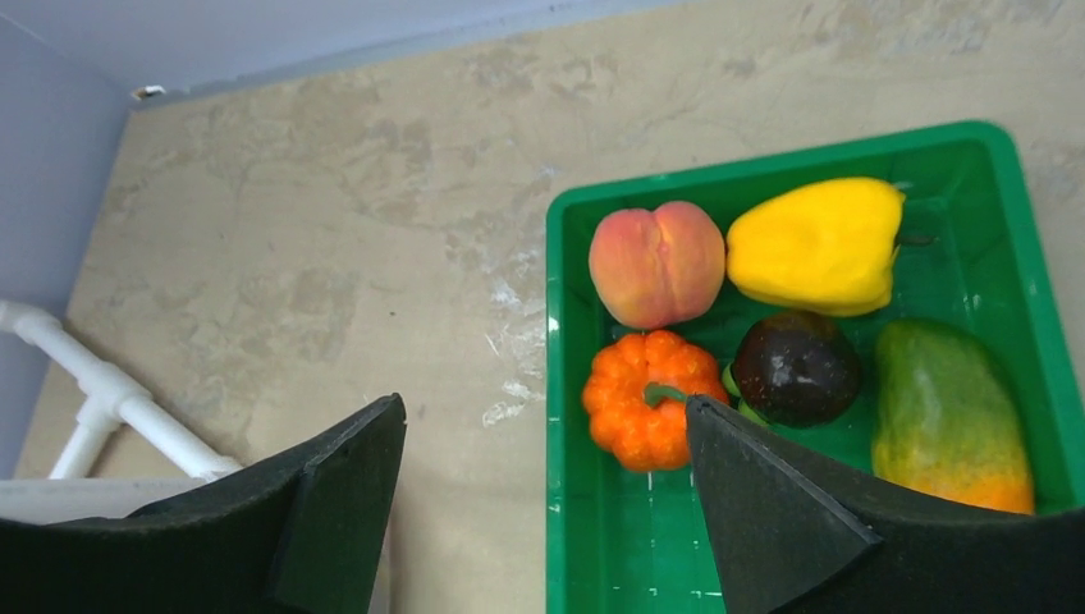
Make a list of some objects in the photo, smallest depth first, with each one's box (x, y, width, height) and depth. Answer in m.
1. green orange papaya: [873, 319, 162, 195], 0.253 m
2. yellow bell pepper: [727, 177, 178, 140], 0.284 m
3. peach: [589, 201, 136, 129], 0.305 m
4. orange pumpkin: [582, 330, 147, 142], 0.309 m
5. green plastic tray: [546, 122, 539, 492], 0.342 m
6. white plastic pipe: [0, 301, 242, 180], 0.491 m

